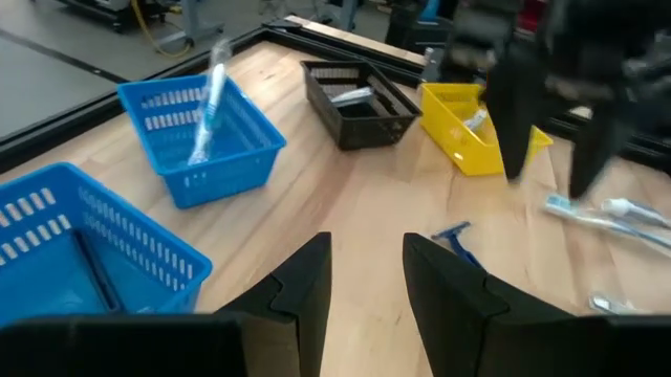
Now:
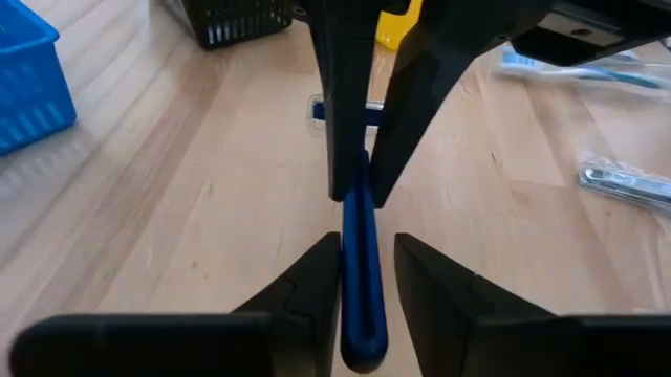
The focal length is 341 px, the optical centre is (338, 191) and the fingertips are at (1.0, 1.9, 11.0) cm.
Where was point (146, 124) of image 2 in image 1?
[302, 196]
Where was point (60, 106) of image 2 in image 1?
[263, 176]
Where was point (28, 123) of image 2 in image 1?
[242, 183]
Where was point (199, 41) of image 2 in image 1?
[339, 144]
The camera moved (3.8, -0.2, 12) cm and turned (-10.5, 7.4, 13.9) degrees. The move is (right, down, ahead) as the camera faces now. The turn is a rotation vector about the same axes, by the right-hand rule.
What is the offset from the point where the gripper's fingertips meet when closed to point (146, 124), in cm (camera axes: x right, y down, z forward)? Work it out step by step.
Match in image 1: (302, 196)
Lens distortion: small
With the camera's turn undone = (302, 196) rotated by (10.5, -7.4, -13.9) degrees = (251, 147)
Disparity in x = 251 - 146 = 105 px
Pixels from centre = 251 - 338 = -87 px
Depth = (focal length * move right - pixels from centre * move ahead) / disparity = (341 * 3.8 - (-87) * 12) / 105 = (1295.8 - (-1044)) / 105 = 2339.8 / 105 = 22.3 cm
Right of the camera ≈ -12.7 cm
Down from the camera ≈ -4.5 cm
Offset = (right, down, depth) - fingertips = (-12.7, -4.5, 22.3) - (1.0, 1.9, 11.0) = (-13.7, -6.4, 11.3) cm
Is that point where the fingertips would close? no
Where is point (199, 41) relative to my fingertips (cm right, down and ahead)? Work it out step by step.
Match in image 1: (339, 144)
Lens distortion: small
With the camera's turn undone = (339, 144) rotated by (10.5, -7.4, -13.9) degrees = (274, 84)
Disparity in x = 274 - 199 = 75 px
Pixels from centre = 274 - 338 = -64 px
Depth = (focal length * move right - pixels from centre * move ahead) / disparity = (341 * 3.8 - (-64) * 12) / 75 = (1295.8 - (-768)) / 75 = 2063.8 / 75 = 27.5 cm
Right of the camera ≈ -11.3 cm
Down from the camera ≈ -12.3 cm
Offset = (right, down, depth) - fingertips = (-11.3, -12.3, 27.5) - (1.0, 1.9, 11.0) = (-12.3, -14.2, 16.5) cm
Is that point where the fingertips would close? no
